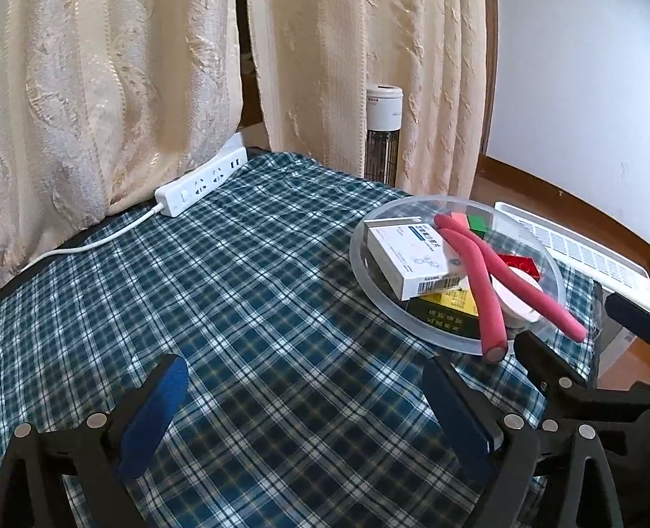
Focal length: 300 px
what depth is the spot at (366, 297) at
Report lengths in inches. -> That's 10.7 inches.
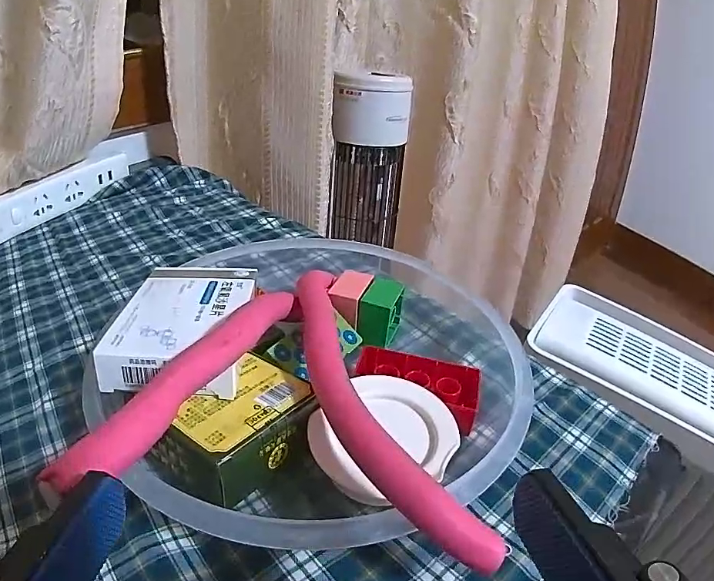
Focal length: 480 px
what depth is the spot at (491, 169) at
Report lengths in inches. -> That's 42.7 inches.
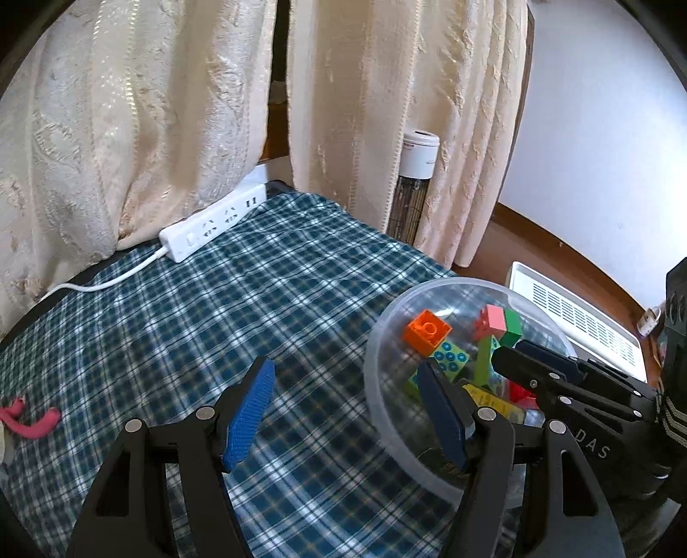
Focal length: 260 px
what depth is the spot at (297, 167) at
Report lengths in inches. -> That's 18.1 inches.
